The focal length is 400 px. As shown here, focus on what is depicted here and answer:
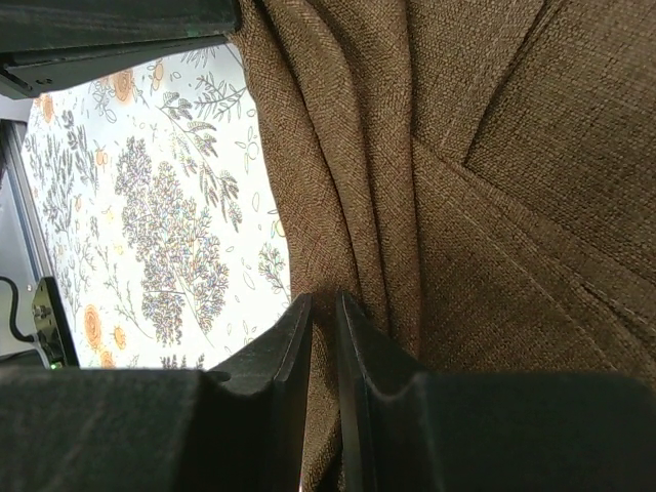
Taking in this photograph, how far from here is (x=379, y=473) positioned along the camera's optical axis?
57mm

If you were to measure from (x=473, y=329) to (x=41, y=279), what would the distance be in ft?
1.482

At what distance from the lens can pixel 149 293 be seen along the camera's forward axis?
0.881ft

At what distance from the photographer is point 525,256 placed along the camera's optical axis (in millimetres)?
111

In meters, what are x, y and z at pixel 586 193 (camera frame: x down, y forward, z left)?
(-0.015, 0.103, -0.067)

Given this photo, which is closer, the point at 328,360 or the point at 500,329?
the point at 500,329

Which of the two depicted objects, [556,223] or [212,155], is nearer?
[556,223]

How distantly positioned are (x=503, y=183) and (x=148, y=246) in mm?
227

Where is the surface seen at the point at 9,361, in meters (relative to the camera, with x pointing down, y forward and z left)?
(0.105, 0.379, 0.303)

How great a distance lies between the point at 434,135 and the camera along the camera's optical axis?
12.6 centimetres

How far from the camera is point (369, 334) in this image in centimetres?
10.2

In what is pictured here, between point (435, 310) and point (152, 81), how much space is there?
22.7 centimetres

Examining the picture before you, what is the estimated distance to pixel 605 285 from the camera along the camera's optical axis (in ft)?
0.329

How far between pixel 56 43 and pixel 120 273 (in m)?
0.208

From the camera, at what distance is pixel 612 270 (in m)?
0.100

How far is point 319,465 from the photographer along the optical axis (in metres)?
0.146

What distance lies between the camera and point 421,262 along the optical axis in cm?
13.1

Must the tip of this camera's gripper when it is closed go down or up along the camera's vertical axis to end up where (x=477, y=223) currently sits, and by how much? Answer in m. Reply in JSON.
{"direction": "up", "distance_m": 0.027}

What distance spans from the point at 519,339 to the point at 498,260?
0.023 m

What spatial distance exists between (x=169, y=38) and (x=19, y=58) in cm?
5.0

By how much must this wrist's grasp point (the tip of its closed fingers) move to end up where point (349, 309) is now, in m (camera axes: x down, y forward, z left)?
(-0.001, -0.025, -0.008)

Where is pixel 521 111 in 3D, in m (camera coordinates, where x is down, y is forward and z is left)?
(-0.039, 0.110, -0.053)

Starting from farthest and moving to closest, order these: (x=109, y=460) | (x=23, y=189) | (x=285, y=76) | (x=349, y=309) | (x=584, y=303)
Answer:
(x=23, y=189)
(x=285, y=76)
(x=349, y=309)
(x=584, y=303)
(x=109, y=460)

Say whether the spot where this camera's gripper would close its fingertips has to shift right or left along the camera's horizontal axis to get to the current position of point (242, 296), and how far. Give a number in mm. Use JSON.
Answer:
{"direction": "left", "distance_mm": 42}

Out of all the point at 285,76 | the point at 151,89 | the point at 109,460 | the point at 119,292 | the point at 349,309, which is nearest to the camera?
the point at 109,460

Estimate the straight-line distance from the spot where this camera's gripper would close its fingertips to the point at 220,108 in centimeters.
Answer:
12.1
